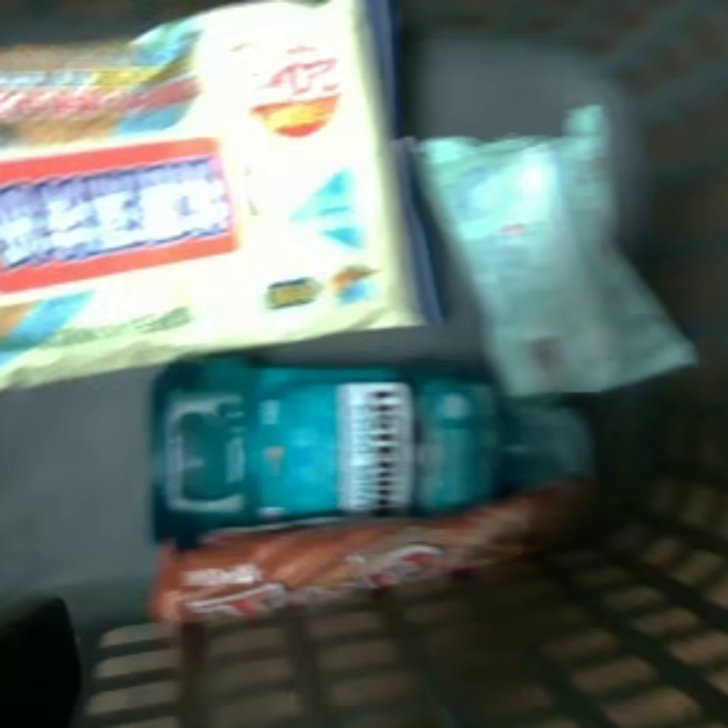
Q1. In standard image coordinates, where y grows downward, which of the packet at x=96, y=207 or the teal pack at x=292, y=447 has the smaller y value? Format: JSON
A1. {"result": "the packet"}

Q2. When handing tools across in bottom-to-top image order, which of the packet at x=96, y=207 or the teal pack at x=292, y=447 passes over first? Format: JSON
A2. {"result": "the teal pack"}

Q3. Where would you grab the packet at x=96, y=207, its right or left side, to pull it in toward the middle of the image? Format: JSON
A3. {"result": "right"}

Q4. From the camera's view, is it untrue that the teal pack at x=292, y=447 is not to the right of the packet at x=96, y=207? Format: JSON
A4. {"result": "yes"}

